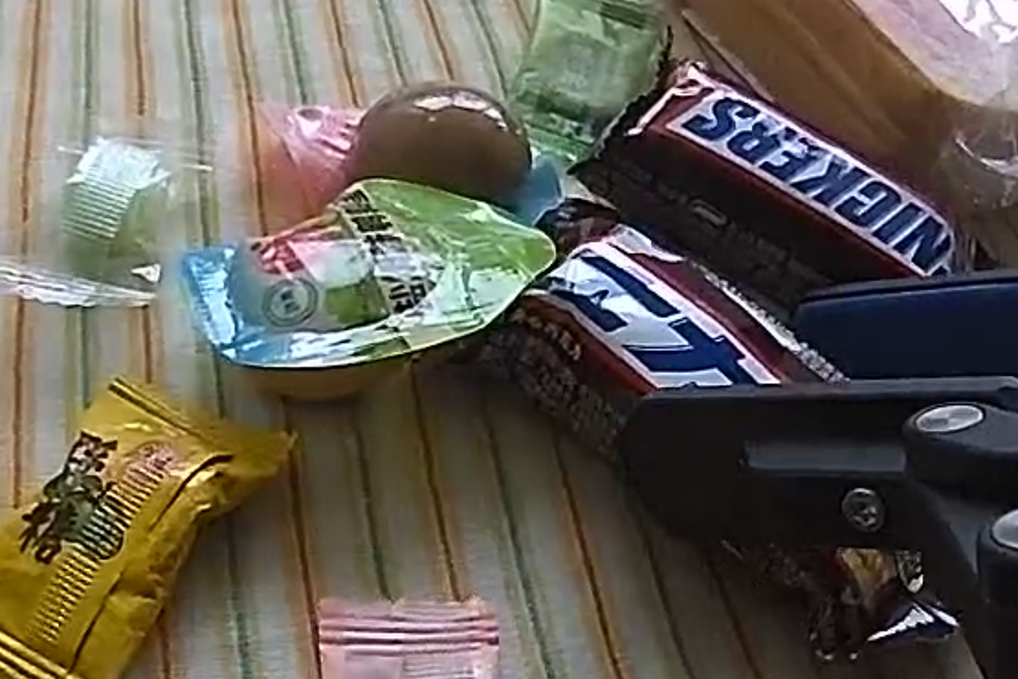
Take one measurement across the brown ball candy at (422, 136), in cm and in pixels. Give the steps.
Actual size ≈ 2.7 cm
Edge pixels: (356, 126), (532, 154)
Size in the image = √((532 - 356)² + (154 - 126)²) = 178 px
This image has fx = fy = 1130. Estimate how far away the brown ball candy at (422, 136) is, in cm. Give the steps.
Depth = focal length · actual size / size in the image = 1130 · 2.7 / 178 = 17.1 cm
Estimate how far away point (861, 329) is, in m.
0.153
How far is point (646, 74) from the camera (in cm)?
20.0
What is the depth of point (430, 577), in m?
0.143
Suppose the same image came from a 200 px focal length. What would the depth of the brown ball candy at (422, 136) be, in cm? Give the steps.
Depth = focal length · actual size / size in the image = 200 · 2.7 / 178 = 3.0 cm
